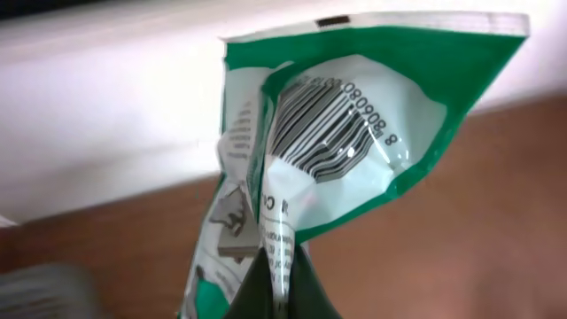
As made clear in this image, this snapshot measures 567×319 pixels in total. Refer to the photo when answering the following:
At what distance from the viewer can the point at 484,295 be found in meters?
0.493

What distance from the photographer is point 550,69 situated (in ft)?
2.358

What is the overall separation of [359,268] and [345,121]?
0.515 m

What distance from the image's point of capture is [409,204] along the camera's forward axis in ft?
1.998

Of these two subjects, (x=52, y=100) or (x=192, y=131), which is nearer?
(x=52, y=100)

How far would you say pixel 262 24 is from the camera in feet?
1.484

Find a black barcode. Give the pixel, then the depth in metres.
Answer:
(319, 125), 0.087 metres

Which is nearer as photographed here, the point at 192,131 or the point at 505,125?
the point at 192,131

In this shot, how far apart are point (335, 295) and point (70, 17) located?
59.8 centimetres

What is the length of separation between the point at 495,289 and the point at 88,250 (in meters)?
0.797

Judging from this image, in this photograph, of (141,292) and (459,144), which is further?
(459,144)

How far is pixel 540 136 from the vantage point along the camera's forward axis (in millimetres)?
684

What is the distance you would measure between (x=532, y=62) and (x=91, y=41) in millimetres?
916

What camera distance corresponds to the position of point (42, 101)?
0.457m

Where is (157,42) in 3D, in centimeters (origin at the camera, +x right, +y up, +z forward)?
(-19.3, 17.9, 43.3)

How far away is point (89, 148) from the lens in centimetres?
55.1

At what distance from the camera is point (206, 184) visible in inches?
26.93

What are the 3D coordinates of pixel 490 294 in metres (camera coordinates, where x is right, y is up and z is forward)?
(0.357, -0.234, 0.493)
